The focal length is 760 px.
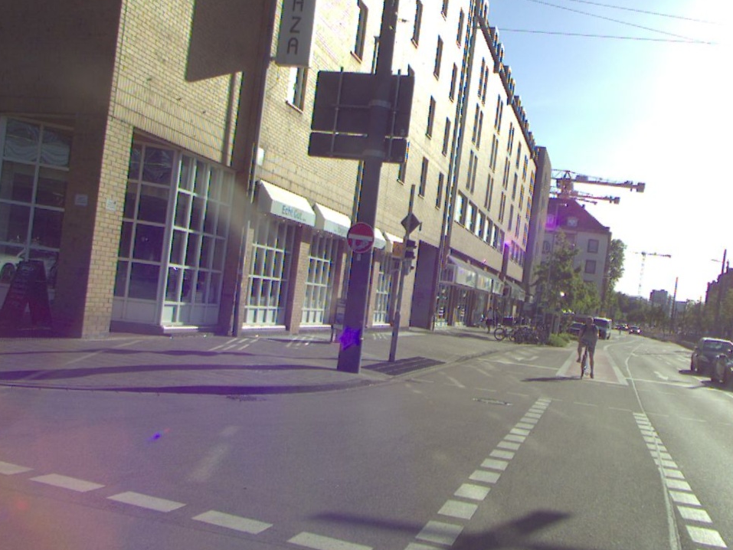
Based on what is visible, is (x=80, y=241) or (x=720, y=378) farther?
(x=720, y=378)

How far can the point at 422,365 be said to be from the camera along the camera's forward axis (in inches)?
803

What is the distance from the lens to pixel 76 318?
45.1ft

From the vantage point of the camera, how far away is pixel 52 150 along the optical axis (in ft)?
50.9

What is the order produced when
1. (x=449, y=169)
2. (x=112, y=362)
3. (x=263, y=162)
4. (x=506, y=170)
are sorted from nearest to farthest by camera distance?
1. (x=112, y=362)
2. (x=263, y=162)
3. (x=449, y=169)
4. (x=506, y=170)

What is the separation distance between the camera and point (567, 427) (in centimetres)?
1158

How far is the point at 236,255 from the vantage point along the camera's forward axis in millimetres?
18805

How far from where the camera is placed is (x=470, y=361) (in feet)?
82.2

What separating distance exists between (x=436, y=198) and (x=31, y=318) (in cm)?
2596

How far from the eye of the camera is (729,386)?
25.5 meters

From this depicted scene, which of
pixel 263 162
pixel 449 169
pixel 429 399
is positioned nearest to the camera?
pixel 429 399

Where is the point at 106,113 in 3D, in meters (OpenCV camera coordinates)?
(-4.59, -2.74, 13.78)

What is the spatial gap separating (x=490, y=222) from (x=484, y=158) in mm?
8145

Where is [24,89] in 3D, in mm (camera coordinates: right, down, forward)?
(-6371, -3331, 14641)

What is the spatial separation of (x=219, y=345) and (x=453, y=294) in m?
35.6

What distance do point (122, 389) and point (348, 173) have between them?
16626mm

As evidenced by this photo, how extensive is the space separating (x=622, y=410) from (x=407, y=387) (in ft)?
14.7

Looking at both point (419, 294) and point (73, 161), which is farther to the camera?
point (419, 294)

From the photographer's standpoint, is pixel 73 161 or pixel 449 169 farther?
pixel 449 169

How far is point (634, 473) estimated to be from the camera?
8240 millimetres

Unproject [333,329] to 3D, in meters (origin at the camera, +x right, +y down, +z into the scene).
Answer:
(-0.92, 1.52, 21.97)

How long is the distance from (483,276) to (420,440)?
150 feet

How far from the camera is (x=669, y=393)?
2088cm
